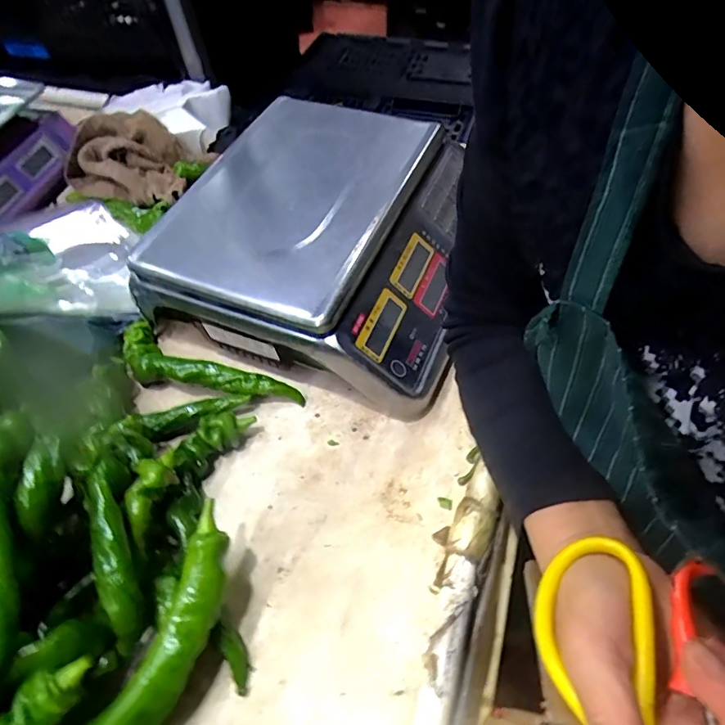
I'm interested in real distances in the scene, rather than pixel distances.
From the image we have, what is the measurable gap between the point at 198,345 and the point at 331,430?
0.191 m

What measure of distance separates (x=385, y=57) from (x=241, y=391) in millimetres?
831

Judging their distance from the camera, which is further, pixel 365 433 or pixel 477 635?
pixel 365 433

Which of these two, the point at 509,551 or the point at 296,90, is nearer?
the point at 509,551

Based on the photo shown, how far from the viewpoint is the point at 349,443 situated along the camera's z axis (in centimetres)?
47.2

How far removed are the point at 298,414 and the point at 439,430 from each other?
147mm

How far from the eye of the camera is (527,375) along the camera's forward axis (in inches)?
12.89

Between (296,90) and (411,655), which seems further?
(296,90)

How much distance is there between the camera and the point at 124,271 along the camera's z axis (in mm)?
614

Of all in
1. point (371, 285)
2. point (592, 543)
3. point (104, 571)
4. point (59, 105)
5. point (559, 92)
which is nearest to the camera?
point (559, 92)

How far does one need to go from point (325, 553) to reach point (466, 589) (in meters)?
0.124

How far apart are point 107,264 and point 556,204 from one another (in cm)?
61.1

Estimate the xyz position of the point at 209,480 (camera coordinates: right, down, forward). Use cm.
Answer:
(-14.9, 11.4, 45.7)

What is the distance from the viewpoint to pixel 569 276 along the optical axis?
0.209 metres

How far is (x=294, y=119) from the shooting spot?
58.0 centimetres

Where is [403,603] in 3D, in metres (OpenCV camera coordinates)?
(0.034, 0.199, 0.390)

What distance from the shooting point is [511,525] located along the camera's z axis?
0.410m

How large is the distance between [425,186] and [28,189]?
1.927 feet

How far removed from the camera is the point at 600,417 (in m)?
0.271

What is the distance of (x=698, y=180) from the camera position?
17.3 centimetres

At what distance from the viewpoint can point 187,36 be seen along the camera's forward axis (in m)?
0.768

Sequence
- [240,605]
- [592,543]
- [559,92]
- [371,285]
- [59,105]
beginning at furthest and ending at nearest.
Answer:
[59,105]
[371,285]
[240,605]
[592,543]
[559,92]

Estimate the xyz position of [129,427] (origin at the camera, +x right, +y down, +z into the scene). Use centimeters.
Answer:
(-20.9, 5.8, 42.3)
